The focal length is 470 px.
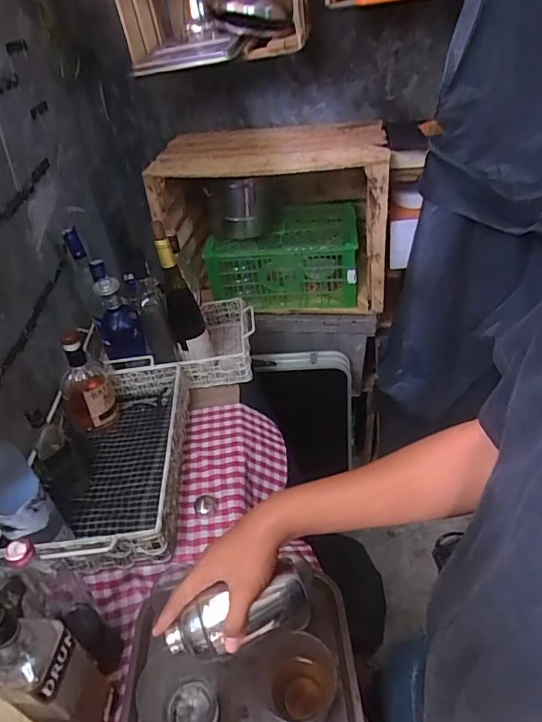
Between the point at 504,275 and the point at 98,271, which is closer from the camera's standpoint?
the point at 98,271

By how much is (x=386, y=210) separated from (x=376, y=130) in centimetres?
24.2

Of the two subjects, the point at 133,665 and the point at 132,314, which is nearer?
the point at 133,665

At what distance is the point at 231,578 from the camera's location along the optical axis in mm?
469

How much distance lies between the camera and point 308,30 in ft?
3.66

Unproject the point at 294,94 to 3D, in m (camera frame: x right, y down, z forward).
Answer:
(0.068, -0.771, 1.368)

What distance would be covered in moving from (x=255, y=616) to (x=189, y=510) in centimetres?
34.0

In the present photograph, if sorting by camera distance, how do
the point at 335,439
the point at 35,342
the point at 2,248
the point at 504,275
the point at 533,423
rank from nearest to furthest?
the point at 533,423
the point at 2,248
the point at 35,342
the point at 504,275
the point at 335,439

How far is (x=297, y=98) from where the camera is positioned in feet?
4.47

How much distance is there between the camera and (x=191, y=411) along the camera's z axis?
0.98m

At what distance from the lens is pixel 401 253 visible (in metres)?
1.26

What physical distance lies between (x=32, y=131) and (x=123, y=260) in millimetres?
609

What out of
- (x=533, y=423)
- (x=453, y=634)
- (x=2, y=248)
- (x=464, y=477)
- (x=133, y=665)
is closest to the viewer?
(x=533, y=423)

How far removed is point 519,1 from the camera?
86.1cm

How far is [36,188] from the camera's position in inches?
41.05

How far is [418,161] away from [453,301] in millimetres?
356

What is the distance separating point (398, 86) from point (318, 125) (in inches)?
10.12

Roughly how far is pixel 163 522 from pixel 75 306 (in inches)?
24.43

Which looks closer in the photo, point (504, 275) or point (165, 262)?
point (165, 262)

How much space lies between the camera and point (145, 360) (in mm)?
1003

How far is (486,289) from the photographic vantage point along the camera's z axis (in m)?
1.22

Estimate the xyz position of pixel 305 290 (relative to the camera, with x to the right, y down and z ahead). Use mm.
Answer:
(96, -197, 1325)

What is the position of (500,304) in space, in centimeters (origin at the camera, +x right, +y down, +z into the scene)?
(60.0, -14.9, 123.7)
